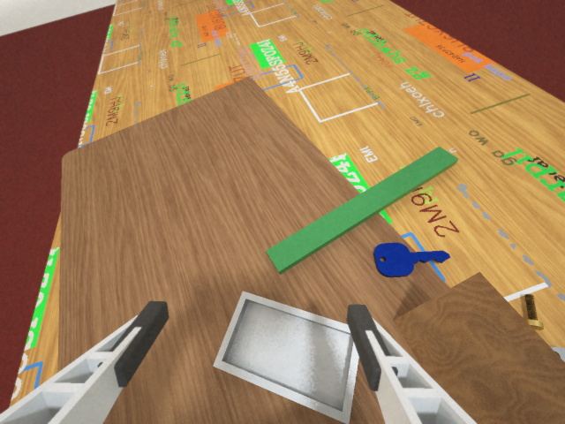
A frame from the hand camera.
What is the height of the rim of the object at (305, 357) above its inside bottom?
0.3 inches

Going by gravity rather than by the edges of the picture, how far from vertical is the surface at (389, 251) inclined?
90°

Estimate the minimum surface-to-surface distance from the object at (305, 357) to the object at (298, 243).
0.8 inches

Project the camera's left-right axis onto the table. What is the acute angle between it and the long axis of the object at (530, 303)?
72°

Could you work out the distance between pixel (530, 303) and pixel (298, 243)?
5.7 inches

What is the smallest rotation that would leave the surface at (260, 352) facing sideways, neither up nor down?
90°

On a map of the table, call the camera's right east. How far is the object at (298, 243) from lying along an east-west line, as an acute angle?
31°

